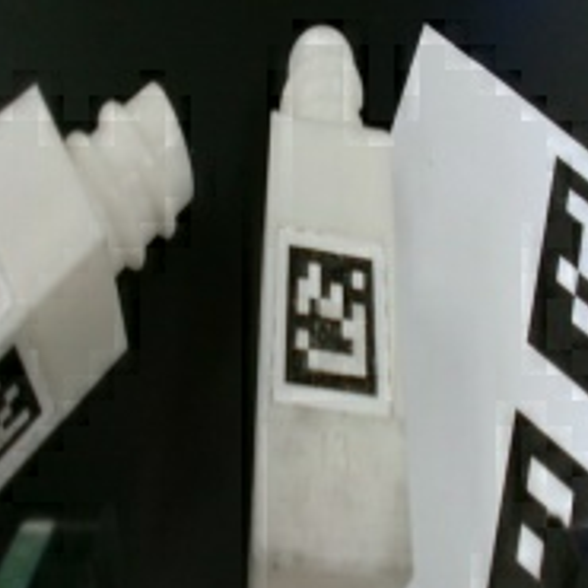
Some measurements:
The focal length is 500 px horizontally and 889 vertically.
The photo places the surface at [341, 402] at a depth of 10.2 cm.
As for the surface at [131, 4] and the surface at [227, 379], the farther away is the surface at [131, 4].
The depth at the surface at [224, 300] is 14.2 cm.
The nearer to the camera, of the surface at [87, 303] and the surface at [557, 427], is the surface at [87, 303].
The distance between the camera and the surface at [433, 185] comes out to 16.3 cm.
